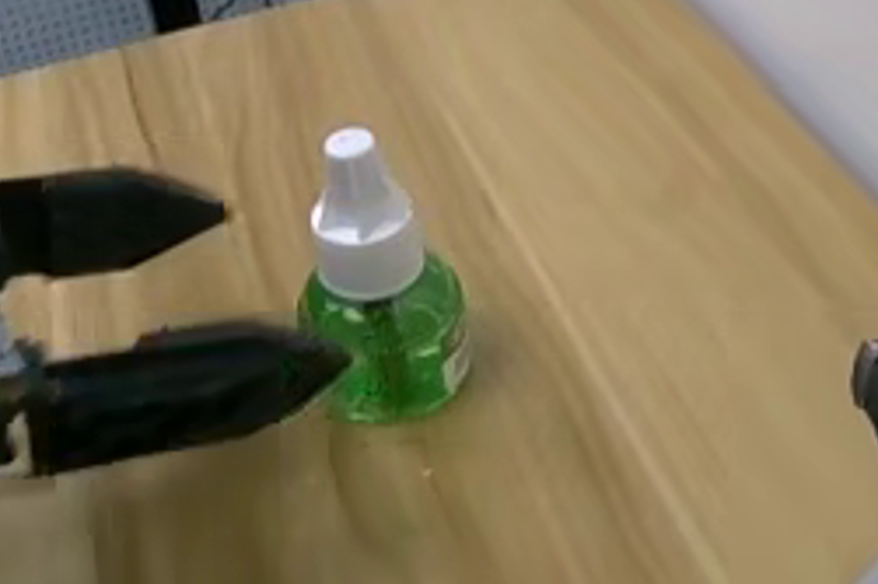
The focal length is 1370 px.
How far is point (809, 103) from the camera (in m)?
0.456
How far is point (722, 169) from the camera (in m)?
0.417
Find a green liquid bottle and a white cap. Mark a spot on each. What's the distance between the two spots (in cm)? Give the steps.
Green liquid bottle: pixel (386, 298), depth: about 35.4 cm
White cap: pixel (362, 222), depth: about 34.8 cm
Difference across the image: about 2.1 cm
Depth difference = 35.4 - 34.8 = 0.6 cm
Total distance = sqrt(difference across the image^2 + depth difference^2) = sqrt(2.1^2 + 0.6^2) = 2.2 cm
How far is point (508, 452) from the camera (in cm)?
33.8
